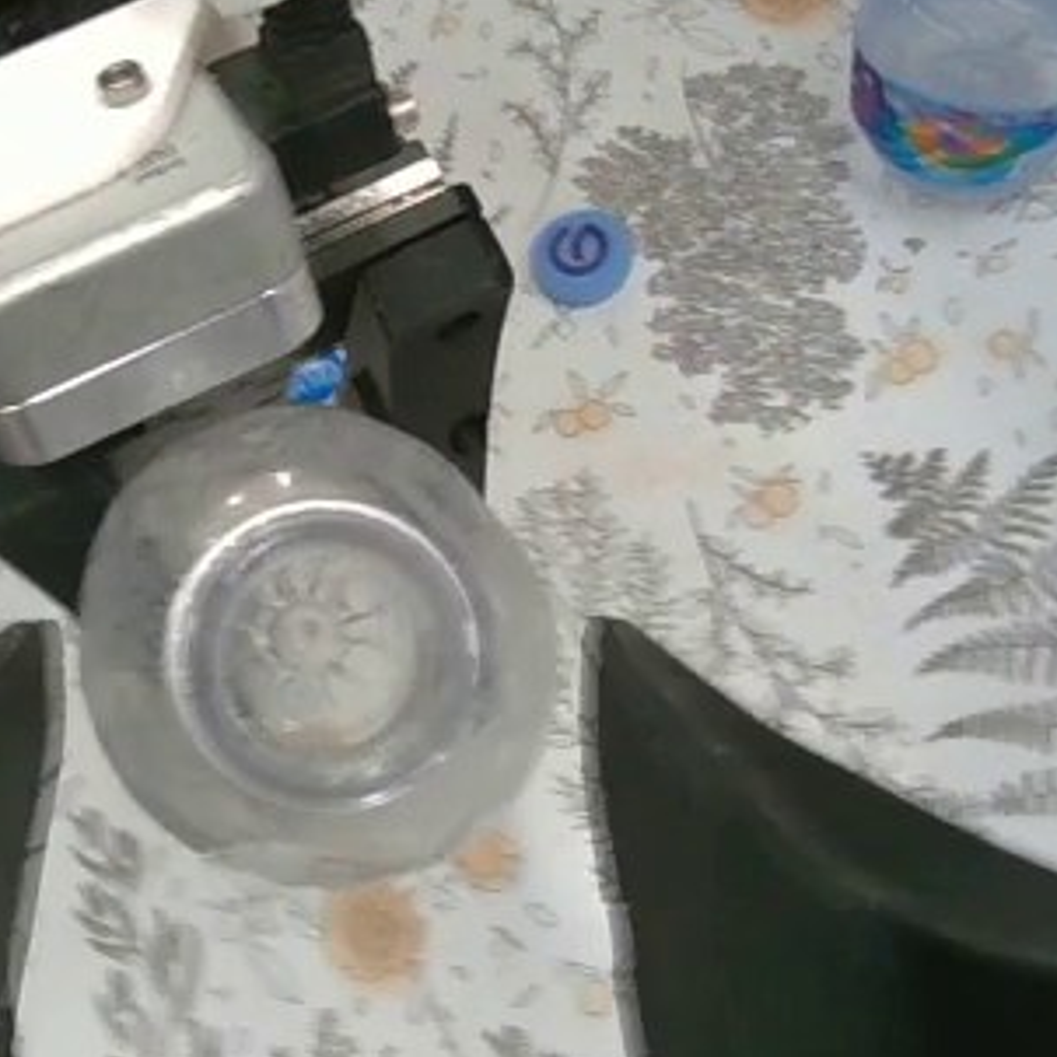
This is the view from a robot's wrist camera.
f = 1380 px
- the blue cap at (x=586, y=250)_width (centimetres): 3
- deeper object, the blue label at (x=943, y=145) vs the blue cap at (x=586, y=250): blue cap
